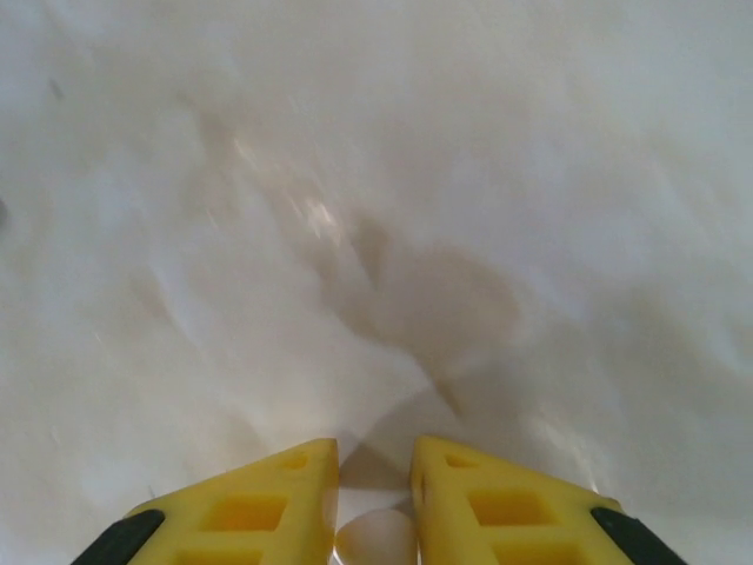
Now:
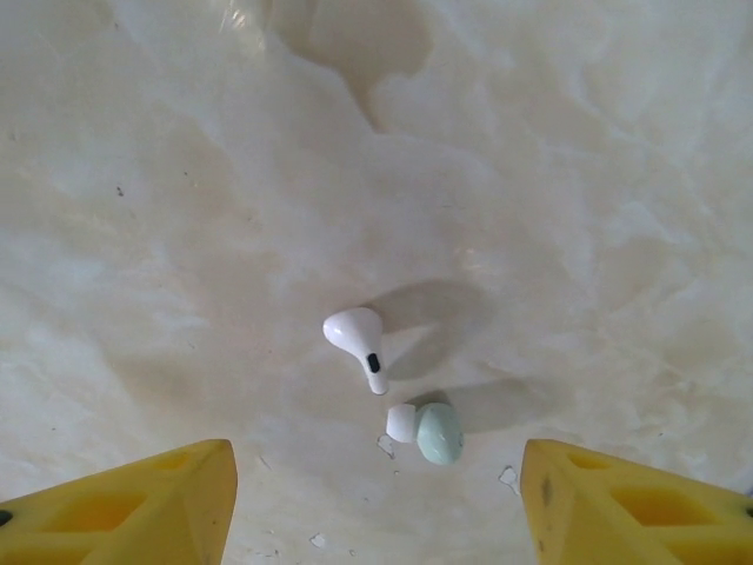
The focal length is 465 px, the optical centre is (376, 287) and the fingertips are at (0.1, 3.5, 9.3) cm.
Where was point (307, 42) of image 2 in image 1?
[374, 326]
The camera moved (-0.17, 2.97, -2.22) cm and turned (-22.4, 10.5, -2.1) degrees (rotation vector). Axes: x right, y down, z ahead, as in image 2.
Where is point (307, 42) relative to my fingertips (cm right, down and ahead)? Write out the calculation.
In image 1: (374, 326)
Lens distortion: small
With the camera's turn undone = (374, 326) rotated by (22.4, -10.5, 2.1) degrees = (287, 136)
Disparity in y = 136 - 42 = 94 px
Pixels from centre = 136 - 287 = -151 px
Depth = (focal length × move down - pixels from centre × move ahead) / disparity = (465 × 2.97 - (-151) × (-2.22)) / 94 = (1381.05 - 335.22) / 94 = 1045.83 / 94 = 11.1 cm
Right of the camera = (x - centre x) × depth / focal length = (307 - 376) × 11.1 / 465 = -1.6 cm
Down from the camera = (y - centre y) × depth / focal length = (42 - 287) × 11.1 / 465 = -5.8 cm
Offset = (right, down, depth) - fingertips = (-1.6, -5.8, 11.1) - (0.1, 3.5, 9.3) = (-1.7, -9.3, 1.8) cm
Between the fingers? no
